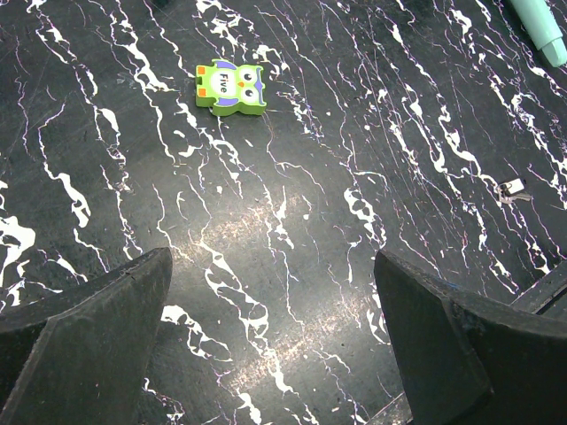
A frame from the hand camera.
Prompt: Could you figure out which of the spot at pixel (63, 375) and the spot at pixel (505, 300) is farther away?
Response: the spot at pixel (505, 300)

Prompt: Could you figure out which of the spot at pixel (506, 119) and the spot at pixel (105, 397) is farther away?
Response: the spot at pixel (506, 119)

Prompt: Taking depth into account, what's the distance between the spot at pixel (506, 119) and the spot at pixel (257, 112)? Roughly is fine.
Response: 350 mm

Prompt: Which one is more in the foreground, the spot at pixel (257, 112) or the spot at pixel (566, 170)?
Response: the spot at pixel (257, 112)

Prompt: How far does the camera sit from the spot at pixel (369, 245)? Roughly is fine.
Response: 365 mm

